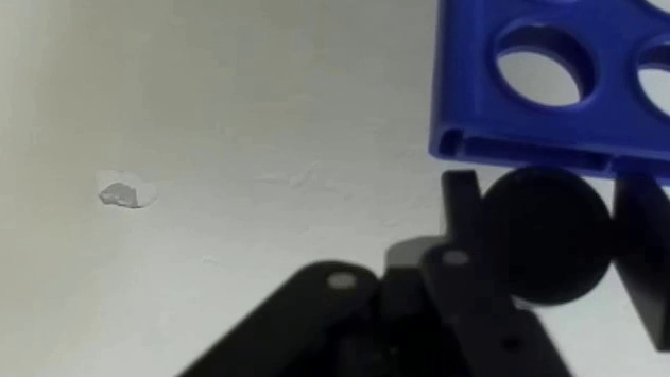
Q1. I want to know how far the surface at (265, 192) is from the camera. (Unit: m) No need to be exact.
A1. 0.29

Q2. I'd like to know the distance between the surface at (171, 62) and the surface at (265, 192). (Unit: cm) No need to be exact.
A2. 6

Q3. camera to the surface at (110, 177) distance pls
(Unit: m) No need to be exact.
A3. 0.28

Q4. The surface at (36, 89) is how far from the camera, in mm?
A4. 283

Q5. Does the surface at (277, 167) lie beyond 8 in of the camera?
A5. yes

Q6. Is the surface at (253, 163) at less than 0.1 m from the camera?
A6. no

